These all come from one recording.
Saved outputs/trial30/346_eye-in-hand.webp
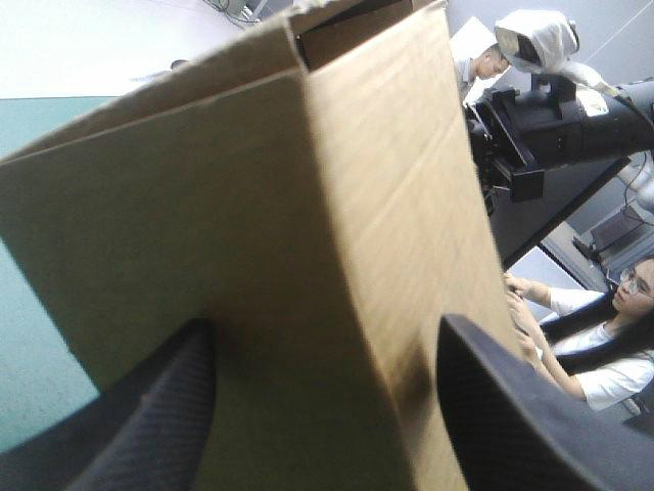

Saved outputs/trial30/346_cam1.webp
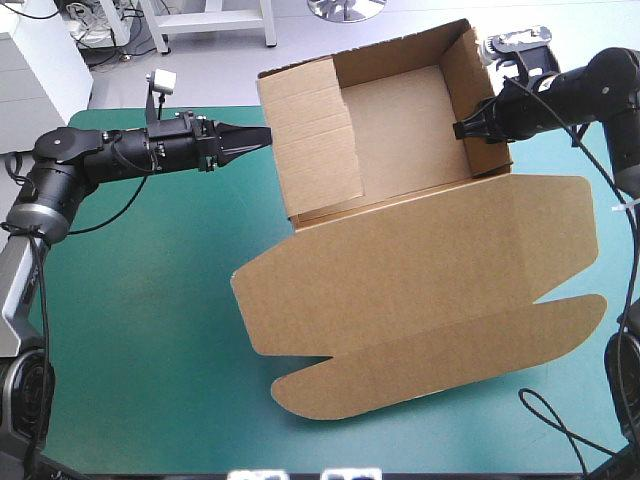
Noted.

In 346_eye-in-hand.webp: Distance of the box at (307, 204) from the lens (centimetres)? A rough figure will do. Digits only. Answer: 9
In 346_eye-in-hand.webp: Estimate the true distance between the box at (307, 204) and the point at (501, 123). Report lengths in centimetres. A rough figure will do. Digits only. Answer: 27
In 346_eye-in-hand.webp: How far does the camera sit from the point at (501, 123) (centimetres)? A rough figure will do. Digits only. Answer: 33
